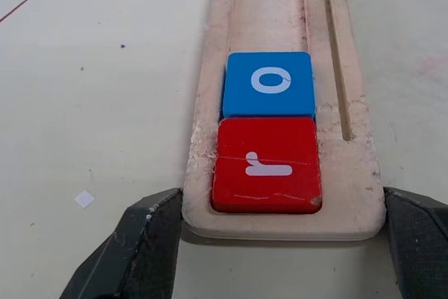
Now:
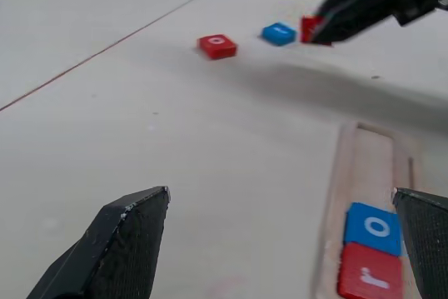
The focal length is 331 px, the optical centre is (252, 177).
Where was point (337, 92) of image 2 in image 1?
out of view
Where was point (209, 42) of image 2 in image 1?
out of view
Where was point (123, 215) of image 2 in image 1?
on the gripper
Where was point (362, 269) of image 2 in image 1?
moved
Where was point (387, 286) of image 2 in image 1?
moved
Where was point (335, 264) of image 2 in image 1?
moved
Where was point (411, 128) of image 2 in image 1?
out of view
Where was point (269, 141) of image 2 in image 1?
out of view
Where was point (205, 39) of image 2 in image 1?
out of view
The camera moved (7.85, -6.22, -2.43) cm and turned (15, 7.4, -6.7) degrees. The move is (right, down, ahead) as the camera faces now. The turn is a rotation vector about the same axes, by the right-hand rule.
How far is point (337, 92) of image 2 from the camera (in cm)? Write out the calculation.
Match in image 1: out of view, so can't triangulate
Estimated depth ≈ 30.8 cm
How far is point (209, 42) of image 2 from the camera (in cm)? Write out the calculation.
Match in image 1: out of view, so can't triangulate
Estimated depth ≈ 31.8 cm
